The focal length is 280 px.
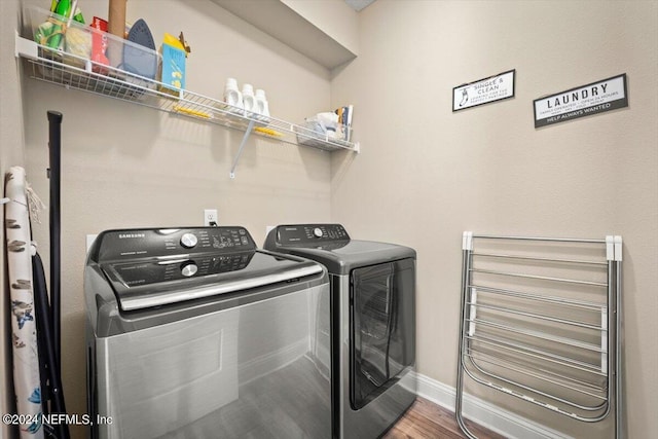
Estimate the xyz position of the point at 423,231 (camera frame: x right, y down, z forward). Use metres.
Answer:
(0.60, 0.08, 1.81)

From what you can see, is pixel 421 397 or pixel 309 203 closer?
pixel 421 397

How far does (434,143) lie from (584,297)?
3.55ft

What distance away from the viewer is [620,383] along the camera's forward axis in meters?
1.15

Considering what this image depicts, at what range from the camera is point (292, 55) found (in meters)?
2.08

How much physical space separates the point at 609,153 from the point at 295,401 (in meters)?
1.64

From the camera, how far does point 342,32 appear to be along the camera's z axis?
2021 mm

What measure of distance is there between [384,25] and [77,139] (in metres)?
1.98

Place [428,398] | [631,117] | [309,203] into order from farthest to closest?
[309,203], [428,398], [631,117]

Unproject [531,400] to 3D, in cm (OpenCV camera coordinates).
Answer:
(93, 83, 129)

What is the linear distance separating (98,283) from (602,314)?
1.88 meters

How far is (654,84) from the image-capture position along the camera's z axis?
43.7 inches

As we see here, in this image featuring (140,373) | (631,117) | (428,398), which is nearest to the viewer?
(140,373)

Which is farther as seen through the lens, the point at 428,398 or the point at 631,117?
the point at 428,398

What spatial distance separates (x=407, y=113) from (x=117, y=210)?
1.75m

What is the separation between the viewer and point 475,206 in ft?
5.22

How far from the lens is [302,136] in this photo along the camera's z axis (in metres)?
1.96

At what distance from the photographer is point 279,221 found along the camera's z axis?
1963 millimetres

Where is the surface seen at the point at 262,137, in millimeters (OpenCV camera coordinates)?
(-442, -548, 1880)

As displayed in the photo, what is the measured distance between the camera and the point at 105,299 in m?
0.69

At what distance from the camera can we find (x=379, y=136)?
2043mm

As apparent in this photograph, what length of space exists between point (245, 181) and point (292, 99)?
2.45ft

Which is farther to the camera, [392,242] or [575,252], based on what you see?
[392,242]
